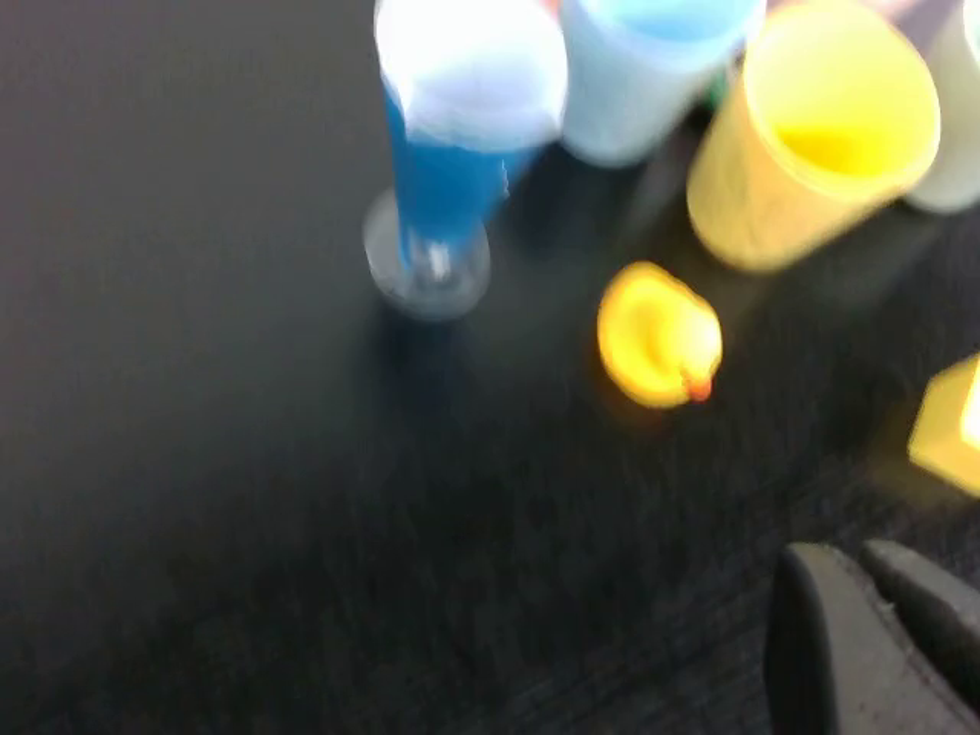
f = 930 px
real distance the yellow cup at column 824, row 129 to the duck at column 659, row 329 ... 4.5 inches.
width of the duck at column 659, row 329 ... 2.1 inches.
